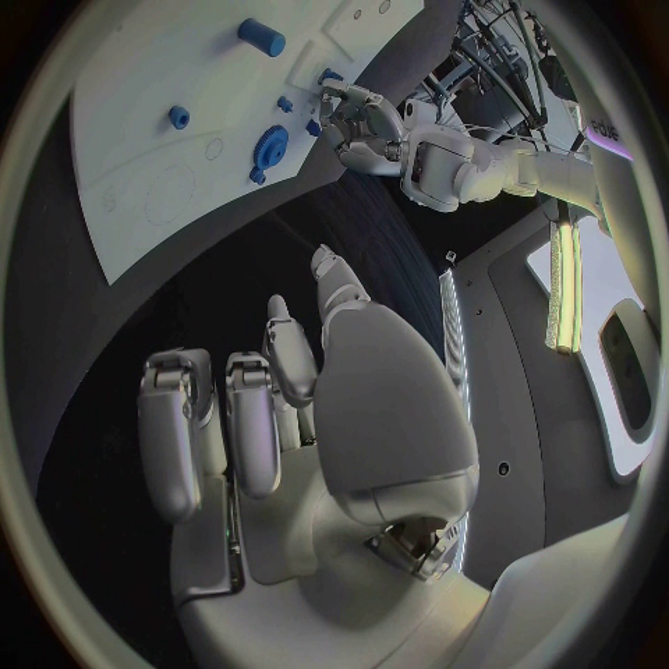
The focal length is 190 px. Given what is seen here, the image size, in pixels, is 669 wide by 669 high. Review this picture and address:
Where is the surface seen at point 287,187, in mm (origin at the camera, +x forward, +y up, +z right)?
(401, 289, -103)

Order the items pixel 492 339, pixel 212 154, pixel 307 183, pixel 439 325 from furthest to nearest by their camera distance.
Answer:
pixel 439 325
pixel 492 339
pixel 307 183
pixel 212 154

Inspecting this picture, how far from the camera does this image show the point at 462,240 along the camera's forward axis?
2196 millimetres

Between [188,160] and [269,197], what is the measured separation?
26.1cm

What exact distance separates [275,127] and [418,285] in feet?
6.471

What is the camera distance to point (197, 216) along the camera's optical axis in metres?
0.199

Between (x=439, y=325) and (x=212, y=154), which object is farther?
(x=439, y=325)

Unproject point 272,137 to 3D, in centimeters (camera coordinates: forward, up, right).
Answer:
(19.3, 21.3, -7.7)

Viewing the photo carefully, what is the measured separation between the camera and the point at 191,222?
8.11 inches

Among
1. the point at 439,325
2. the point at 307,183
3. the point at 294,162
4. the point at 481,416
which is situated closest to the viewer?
the point at 294,162

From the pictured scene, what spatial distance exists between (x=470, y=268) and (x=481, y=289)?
1.671 ft

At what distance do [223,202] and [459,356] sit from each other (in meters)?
1.924

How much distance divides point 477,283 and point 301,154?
2.387 metres

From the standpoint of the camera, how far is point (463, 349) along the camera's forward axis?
1.527 meters

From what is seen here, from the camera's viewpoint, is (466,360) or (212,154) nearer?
(212,154)

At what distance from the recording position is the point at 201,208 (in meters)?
0.195

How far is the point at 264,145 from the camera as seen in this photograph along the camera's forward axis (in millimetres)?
195

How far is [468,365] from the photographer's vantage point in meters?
1.373

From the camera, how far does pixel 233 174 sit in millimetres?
204

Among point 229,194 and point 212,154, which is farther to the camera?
point 229,194

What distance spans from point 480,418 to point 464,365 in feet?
1.520

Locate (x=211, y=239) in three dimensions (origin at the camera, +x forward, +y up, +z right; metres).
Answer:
(0.282, 0.137, -0.213)

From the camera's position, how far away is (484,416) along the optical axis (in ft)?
3.402
